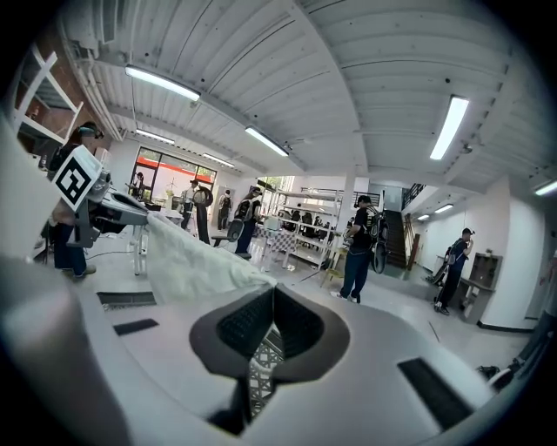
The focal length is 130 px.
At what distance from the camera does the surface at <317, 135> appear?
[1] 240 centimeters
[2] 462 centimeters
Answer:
1
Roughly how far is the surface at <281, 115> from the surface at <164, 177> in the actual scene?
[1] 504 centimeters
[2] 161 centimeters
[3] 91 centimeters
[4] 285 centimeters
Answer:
1
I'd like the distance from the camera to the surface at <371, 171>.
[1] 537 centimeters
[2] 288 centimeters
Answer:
2
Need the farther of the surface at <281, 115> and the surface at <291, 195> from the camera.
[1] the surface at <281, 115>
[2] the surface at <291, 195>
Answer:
2
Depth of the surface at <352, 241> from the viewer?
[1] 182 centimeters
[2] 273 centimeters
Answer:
1
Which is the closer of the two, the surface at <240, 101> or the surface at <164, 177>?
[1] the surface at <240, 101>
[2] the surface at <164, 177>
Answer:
1
